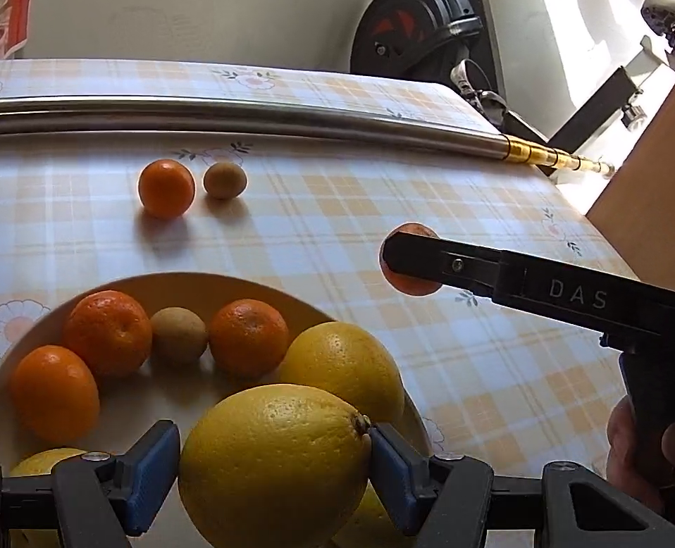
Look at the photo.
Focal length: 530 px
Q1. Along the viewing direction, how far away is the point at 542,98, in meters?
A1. Around 1.30 meters.

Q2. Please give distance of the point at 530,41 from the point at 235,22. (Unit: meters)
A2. Around 0.85 meters.

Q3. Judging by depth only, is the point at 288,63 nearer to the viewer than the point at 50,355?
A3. No.

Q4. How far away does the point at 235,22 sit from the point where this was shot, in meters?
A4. Around 1.43 meters.

